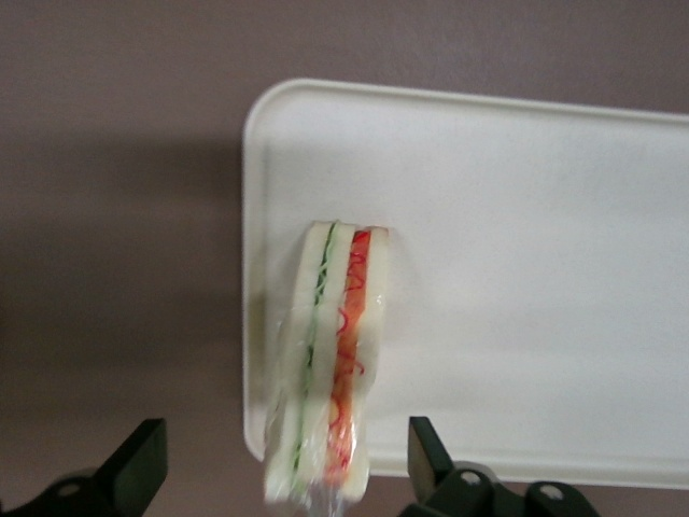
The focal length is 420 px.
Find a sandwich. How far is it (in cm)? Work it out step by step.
Location: (325, 361)
Endpoints: (276, 363), (375, 374)
Span in the image = sqrt((375 - 276)**2 + (374 - 363)**2) = 100 px
Real span ~ 5.2 cm
Distance = focal length * real span / span in the image = 420 * 5.2 / 100 = 21.8 cm
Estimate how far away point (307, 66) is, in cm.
23.2
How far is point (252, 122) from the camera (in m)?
0.240
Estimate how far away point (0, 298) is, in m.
0.275
